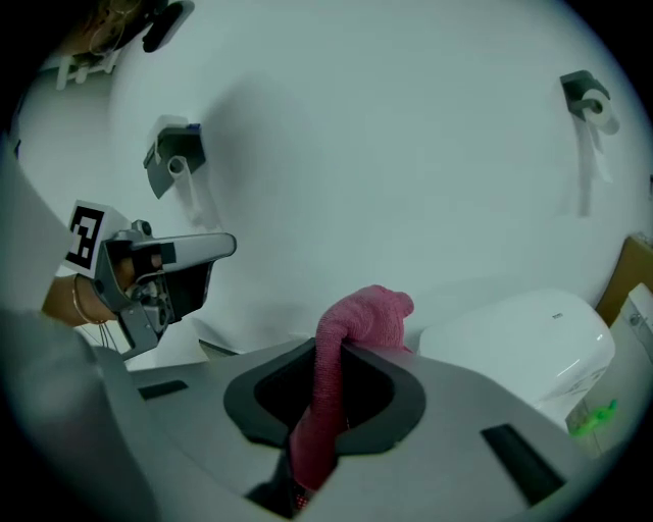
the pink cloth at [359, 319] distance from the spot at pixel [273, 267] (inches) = 14
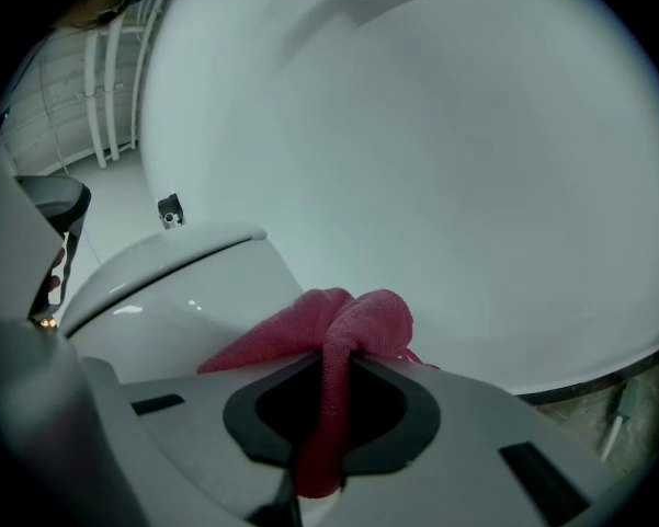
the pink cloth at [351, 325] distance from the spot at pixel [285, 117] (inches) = 12
